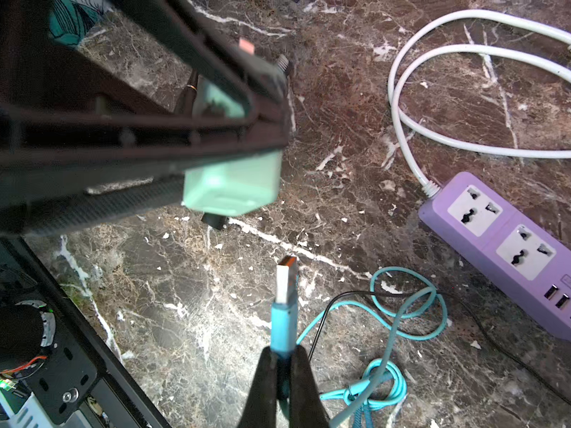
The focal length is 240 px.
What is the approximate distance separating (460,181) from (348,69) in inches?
7.05

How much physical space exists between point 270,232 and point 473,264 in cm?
20.5

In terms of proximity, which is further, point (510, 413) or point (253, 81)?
point (510, 413)

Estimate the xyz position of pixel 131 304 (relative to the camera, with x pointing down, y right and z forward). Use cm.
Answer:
(9.9, -18.1, 27.4)

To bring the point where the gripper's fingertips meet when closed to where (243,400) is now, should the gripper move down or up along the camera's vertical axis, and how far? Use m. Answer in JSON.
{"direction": "down", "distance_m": 0.124}

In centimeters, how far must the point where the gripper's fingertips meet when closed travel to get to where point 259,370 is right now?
1.9

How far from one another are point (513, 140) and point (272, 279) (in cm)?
29.0

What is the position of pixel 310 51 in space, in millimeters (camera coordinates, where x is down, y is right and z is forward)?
(-195, 32, 315)

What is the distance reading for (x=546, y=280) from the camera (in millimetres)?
203

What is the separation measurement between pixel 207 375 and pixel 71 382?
0.507 feet

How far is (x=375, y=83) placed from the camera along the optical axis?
29.4 centimetres

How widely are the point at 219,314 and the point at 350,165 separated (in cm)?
21.3

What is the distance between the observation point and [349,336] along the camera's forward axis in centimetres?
24.0

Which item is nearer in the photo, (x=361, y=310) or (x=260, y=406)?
(x=260, y=406)

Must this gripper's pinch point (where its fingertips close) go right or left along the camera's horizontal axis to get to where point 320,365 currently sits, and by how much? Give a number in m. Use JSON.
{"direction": "right", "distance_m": 0.036}

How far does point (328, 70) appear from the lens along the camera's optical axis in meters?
0.306

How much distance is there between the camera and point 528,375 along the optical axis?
0.216m

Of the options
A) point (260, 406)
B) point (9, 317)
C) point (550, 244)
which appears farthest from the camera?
point (9, 317)

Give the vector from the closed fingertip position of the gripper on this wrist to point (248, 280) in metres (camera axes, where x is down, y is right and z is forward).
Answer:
(0.016, -0.039, 0.170)

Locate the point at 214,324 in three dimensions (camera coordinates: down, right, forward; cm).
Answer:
(11.3, -7.8, 25.8)

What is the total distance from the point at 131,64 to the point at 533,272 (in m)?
0.521

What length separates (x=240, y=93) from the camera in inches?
2.74

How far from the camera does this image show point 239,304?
259 mm

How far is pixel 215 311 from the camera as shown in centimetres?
26.0

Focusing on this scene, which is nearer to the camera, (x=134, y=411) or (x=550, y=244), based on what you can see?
(x=550, y=244)

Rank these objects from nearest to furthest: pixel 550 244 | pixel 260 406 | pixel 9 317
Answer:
pixel 260 406 → pixel 550 244 → pixel 9 317

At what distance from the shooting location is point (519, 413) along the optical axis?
211 millimetres
